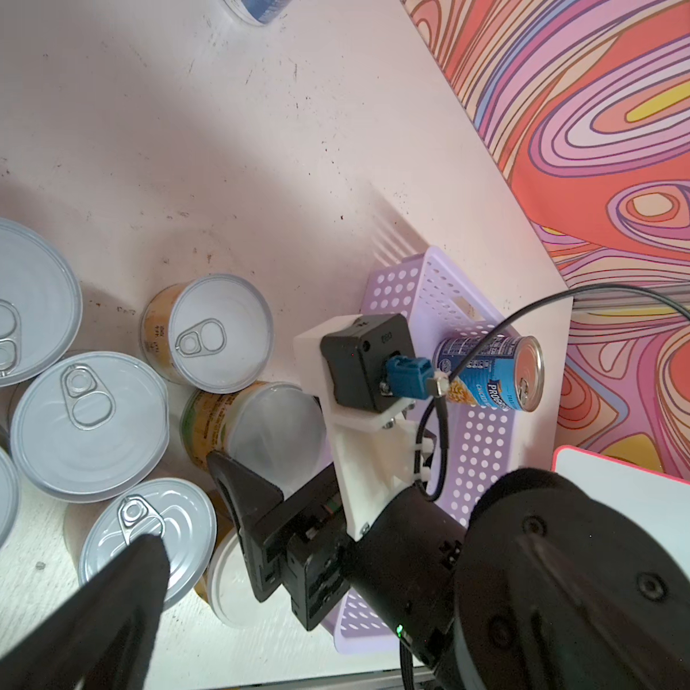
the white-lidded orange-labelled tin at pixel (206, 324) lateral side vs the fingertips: left
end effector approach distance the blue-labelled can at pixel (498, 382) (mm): 320
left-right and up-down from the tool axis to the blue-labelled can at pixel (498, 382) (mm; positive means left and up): -191, -158
